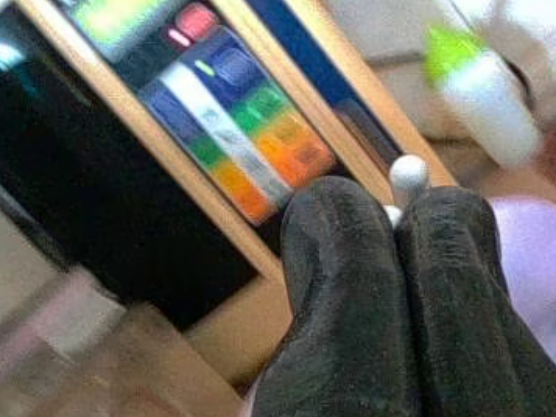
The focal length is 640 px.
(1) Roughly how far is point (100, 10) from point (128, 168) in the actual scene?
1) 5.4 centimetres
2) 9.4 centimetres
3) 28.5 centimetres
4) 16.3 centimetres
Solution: 2)
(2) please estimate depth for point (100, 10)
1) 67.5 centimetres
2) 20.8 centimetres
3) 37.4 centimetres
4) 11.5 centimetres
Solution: 3)
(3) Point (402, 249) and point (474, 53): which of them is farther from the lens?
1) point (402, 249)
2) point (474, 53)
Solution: 2)
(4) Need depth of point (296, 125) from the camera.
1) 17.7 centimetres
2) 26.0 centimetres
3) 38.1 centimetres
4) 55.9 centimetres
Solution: 3)
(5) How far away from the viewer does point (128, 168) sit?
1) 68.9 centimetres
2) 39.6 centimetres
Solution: 2)
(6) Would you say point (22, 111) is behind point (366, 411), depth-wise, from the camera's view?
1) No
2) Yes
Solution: 2)
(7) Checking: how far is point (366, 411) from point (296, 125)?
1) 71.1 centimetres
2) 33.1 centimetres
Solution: 2)
